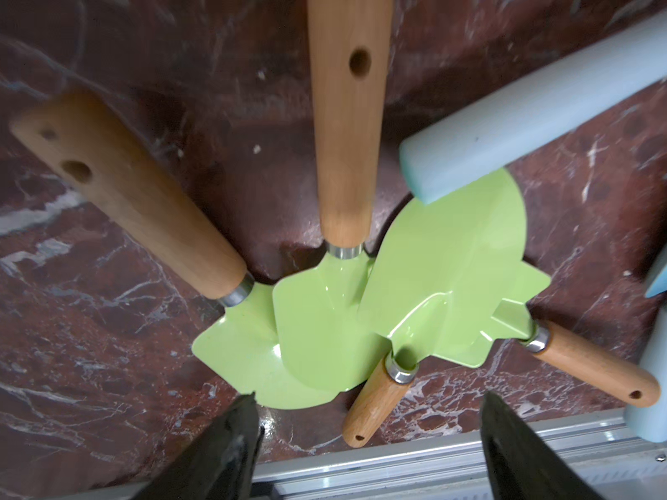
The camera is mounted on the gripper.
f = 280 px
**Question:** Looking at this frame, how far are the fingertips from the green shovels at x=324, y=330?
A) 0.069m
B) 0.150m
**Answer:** A) 0.069m

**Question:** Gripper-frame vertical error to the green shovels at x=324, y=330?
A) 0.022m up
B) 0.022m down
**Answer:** B) 0.022m down

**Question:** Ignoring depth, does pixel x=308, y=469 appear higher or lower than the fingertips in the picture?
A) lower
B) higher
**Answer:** A) lower

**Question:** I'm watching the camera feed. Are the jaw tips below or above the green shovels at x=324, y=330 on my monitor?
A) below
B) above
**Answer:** A) below

